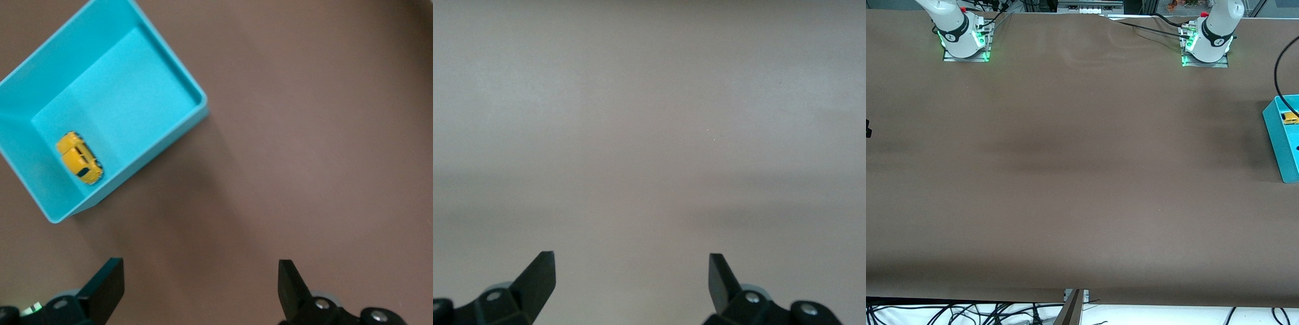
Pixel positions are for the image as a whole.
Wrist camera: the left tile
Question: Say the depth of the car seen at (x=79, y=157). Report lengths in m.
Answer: Around 0.480 metres

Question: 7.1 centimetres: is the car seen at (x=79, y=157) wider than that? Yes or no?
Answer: No

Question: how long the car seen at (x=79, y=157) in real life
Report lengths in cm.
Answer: Around 10.3 centimetres

